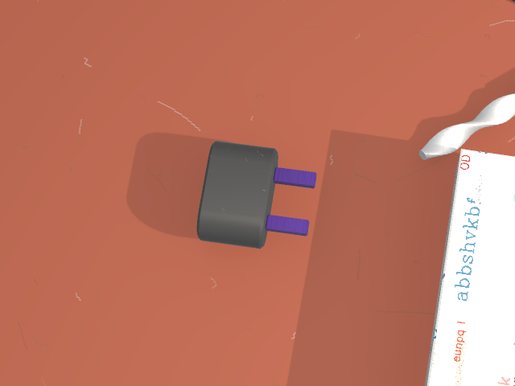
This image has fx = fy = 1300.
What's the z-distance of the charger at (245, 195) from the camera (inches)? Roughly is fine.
~22in

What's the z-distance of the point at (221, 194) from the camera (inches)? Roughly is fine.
~22in

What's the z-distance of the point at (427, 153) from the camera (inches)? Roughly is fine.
~23in

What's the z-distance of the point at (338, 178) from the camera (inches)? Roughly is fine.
~23in

